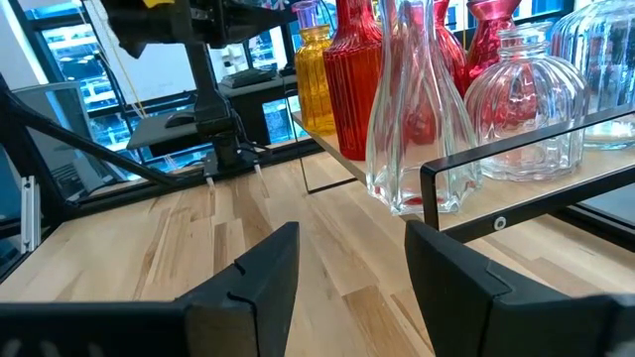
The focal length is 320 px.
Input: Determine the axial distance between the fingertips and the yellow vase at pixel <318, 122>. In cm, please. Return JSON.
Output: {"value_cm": 26.9}
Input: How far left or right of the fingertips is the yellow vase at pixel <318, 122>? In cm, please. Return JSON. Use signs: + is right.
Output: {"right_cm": -1.6}
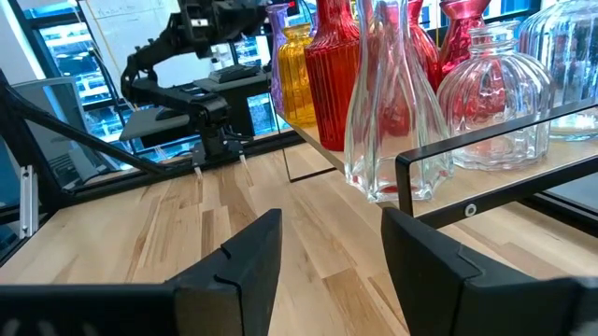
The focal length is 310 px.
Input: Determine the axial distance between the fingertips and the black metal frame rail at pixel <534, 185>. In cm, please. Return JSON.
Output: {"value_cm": 6.0}
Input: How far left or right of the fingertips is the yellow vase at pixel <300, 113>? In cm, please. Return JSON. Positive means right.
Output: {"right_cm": -1.6}
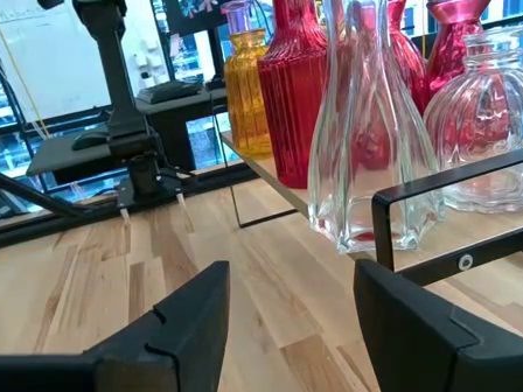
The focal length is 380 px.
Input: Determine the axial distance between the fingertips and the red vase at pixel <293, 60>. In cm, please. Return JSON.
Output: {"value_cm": 15.7}
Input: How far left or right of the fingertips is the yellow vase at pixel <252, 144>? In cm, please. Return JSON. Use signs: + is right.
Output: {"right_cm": -1.6}
